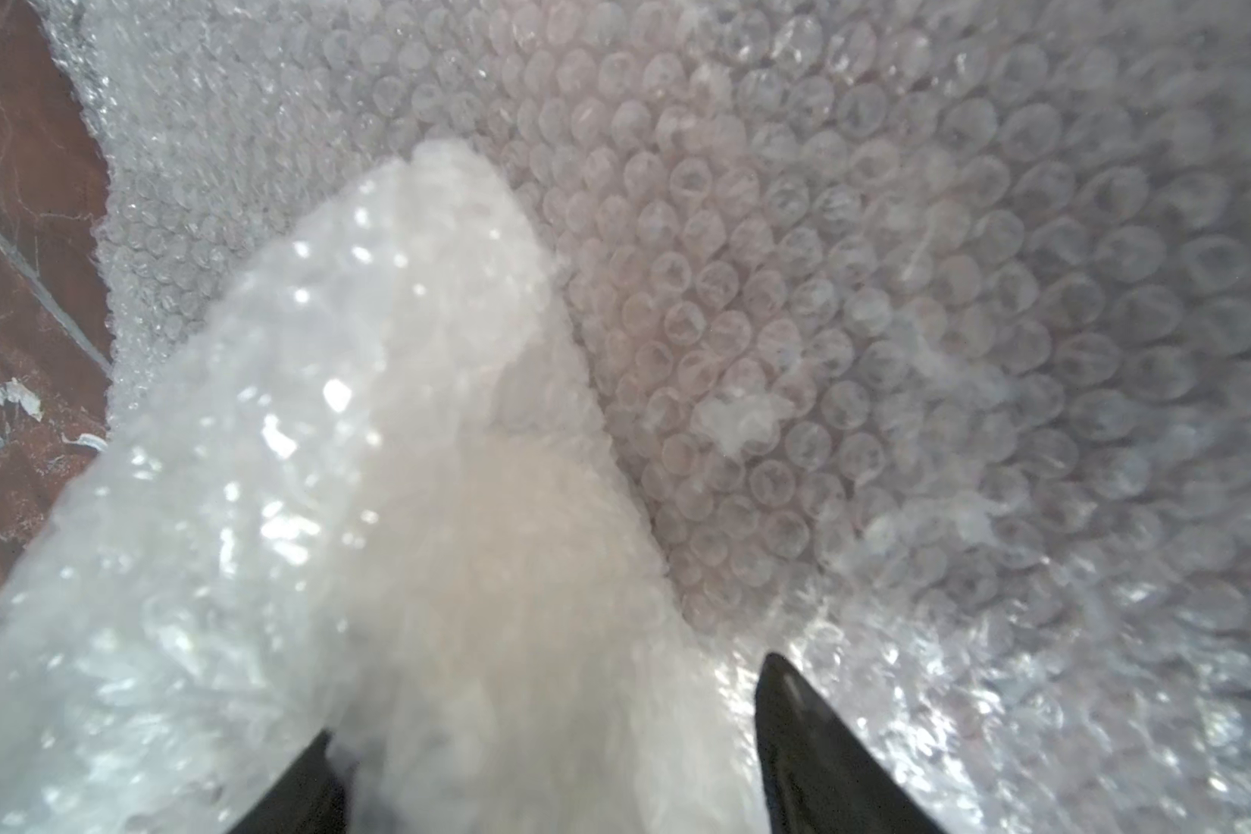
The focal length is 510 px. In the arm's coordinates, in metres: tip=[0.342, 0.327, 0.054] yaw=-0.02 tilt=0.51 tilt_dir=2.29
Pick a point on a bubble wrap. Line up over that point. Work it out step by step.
Bubble wrap: at (919, 191)
Spot straight below the gripper: (647, 568)
Offset right in the image ~ 0.057 m
Offset up in the image ~ 0.087 m
Image right, in the arm's axes = (cos(yaw), sin(yaw)) = (cos(-0.02), sin(-0.02)) = (1.000, -0.020)
Image up, in the arm's axes = (-sin(yaw), cos(yaw)) = (0.020, 1.000)
Move = offset right * image right + offset up * image up = 0.057 * (1.000, -0.020) + 0.087 * (0.020, 1.000) = (0.059, 0.086) m
New position = tip + move = (0.342, 0.327) + (0.059, 0.086) = (0.401, 0.413) m
Length of the move = sqrt(0.059**2 + 0.086**2) = 0.104 m
Lined up already (within 0.02 m)? 0.104 >= 0.02, so no
